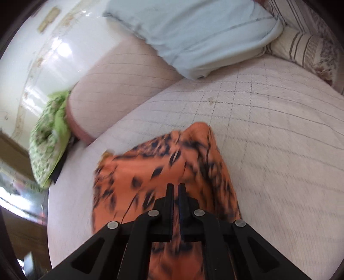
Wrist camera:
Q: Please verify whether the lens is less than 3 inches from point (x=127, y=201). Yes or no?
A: no
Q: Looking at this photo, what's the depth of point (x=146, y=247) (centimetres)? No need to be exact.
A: Estimated at 5 centimetres.
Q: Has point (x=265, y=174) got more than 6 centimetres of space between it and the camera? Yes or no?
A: yes
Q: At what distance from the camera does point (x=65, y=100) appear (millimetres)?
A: The depth is 450 millimetres.
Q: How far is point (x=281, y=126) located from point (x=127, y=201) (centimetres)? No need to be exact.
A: ~25 centimetres
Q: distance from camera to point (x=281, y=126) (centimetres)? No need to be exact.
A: Looks like 15 centimetres.
